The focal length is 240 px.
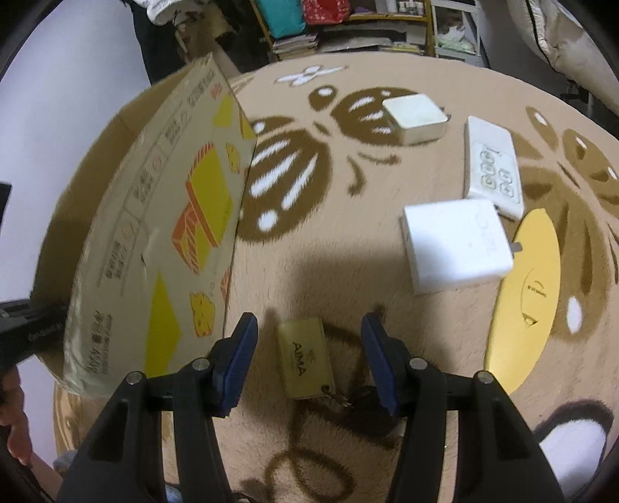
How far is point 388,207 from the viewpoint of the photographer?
163 millimetres

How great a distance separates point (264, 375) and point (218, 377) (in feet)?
0.240

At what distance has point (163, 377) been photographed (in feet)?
0.228

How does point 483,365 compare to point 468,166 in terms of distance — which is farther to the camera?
point 468,166

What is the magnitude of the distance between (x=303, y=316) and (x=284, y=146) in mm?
158

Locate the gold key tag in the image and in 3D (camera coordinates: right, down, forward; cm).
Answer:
(306, 358), at (-0.2, 6.0, 13.2)

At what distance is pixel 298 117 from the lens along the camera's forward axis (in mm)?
227

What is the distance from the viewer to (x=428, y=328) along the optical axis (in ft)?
0.403

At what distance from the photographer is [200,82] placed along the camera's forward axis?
4.87 inches

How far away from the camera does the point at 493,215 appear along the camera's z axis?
0.112m

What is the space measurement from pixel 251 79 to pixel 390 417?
1.726 ft

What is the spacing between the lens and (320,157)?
7.78 inches

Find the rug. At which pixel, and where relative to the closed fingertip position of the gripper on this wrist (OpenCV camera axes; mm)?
[348,279], offset (24, -22, 20)

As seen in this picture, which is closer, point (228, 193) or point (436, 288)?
point (436, 288)

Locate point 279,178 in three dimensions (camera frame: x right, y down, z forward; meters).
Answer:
(-0.025, -0.066, 0.197)

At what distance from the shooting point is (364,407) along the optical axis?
0.374 feet

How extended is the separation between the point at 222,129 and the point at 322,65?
0.275m

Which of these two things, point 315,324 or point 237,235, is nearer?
point 315,324

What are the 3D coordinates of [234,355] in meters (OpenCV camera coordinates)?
(-0.029, 0.038, 0.082)
